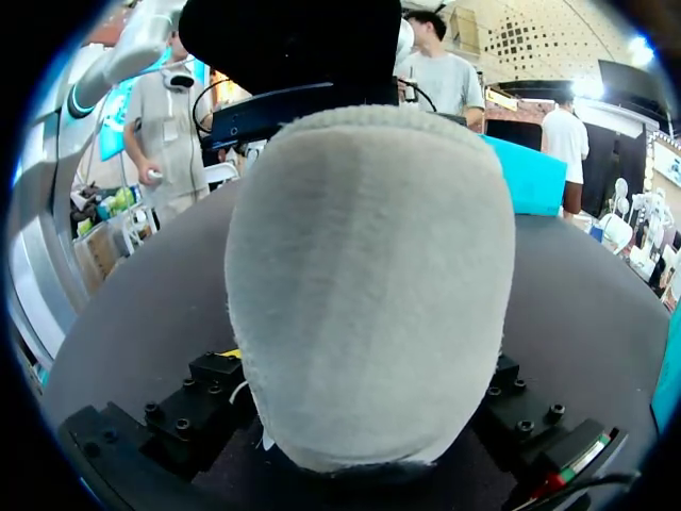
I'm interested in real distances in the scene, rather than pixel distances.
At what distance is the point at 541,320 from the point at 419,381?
0.175 metres

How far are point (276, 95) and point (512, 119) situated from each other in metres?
7.070

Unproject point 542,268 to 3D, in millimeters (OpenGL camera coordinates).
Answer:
(225, -8, -201)

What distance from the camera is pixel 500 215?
1.61 inches

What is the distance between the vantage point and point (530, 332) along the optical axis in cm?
13.0

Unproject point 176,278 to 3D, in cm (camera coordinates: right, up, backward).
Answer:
(-21.2, -1.9, -20.2)

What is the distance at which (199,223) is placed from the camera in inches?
14.14

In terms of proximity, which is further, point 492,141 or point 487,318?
point 492,141

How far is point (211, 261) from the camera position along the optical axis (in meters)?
0.232

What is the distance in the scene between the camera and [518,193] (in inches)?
13.24

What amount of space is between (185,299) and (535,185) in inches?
23.39

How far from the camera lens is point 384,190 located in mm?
38

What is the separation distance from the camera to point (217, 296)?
178 mm

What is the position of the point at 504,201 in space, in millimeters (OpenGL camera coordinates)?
(34, 14, -41)

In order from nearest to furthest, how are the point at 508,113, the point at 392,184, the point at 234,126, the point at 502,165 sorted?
the point at 392,184 → the point at 234,126 → the point at 502,165 → the point at 508,113

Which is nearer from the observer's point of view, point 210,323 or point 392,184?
point 392,184

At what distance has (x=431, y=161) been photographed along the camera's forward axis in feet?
0.122

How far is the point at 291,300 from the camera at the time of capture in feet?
0.141

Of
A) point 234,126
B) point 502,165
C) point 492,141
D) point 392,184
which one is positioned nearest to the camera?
point 392,184

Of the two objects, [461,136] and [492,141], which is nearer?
[461,136]

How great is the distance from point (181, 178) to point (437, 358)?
3.468 feet

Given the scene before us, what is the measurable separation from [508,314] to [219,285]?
0.863ft

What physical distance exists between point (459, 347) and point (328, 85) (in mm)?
109
